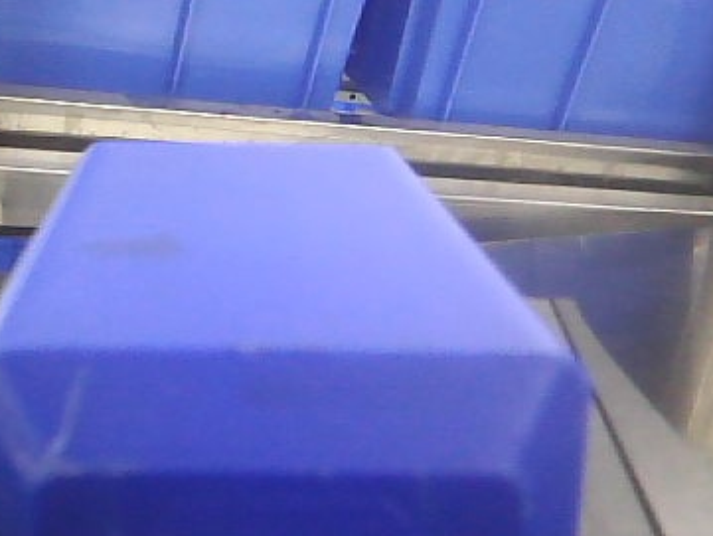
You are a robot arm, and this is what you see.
**how far past the spot at [157, 95] is the spot at [688, 8], depth-wise
(Unit: centimeters) No need to be exact.**
approximately 10 centimeters

**How far is the spot at [605, 279] to the spot at [0, 307] (centimeters)? No need to be exact.**
approximately 61 centimeters

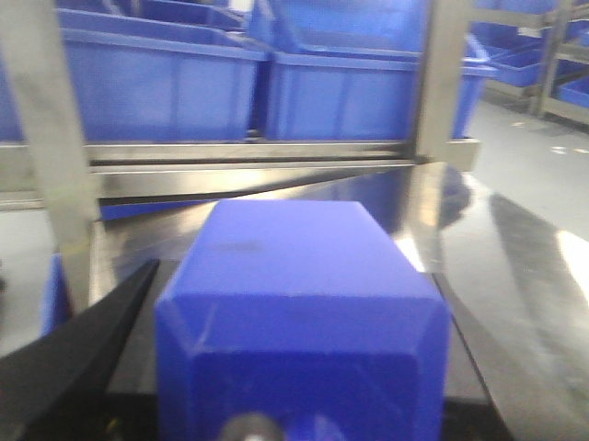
**how far past the spot at [390, 341] is the spot at [569, 307], depth-wise
(Unit: centimeters) No need to be exact.**
approximately 41 centimeters

**How far is the spot at [169, 28] to the spot at [390, 341] (centimeters)? No need to be exact.**
approximately 98 centimeters

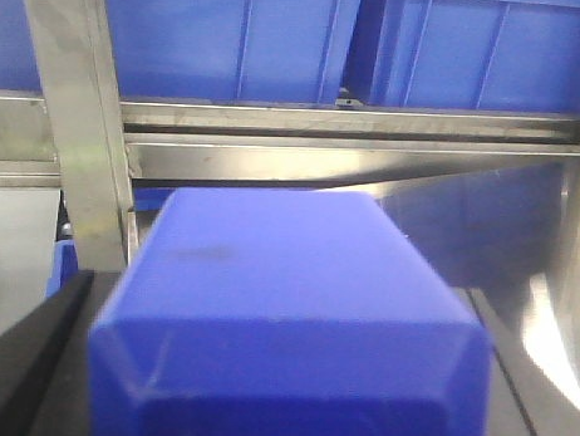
**How far is the spot at [428, 290] to the spot at [156, 295] (centimeters)? No need to be exact.**
approximately 3 centimeters

